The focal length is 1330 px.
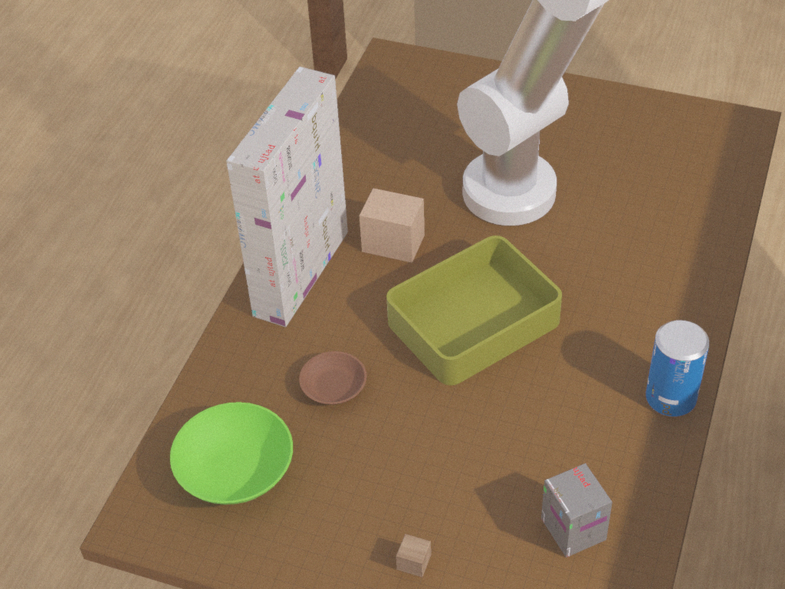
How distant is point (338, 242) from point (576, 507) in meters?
0.60

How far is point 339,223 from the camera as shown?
192.6cm

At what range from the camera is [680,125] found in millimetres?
2104

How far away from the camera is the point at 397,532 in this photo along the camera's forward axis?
63.61 inches

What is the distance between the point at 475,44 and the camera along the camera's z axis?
294.1 centimetres

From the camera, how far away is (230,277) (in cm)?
276.1

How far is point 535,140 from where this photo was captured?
189.9 centimetres

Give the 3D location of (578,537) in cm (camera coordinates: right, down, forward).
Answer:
(21.9, 28.6, 156.1)

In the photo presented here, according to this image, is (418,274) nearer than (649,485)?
No

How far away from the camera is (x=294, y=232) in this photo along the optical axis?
177.8 centimetres

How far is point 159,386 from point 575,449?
111.7 cm

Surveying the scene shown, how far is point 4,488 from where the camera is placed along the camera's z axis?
2423mm

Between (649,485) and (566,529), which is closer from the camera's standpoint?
(566,529)

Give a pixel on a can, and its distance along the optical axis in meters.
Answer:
(677, 367), 1.642 meters

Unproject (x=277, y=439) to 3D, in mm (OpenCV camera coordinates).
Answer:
(-146, 184, 1690)

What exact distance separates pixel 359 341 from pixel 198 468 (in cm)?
29.2

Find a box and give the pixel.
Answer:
(576,510)

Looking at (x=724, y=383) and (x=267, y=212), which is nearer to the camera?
(x=267, y=212)

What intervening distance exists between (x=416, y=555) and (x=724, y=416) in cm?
109.6
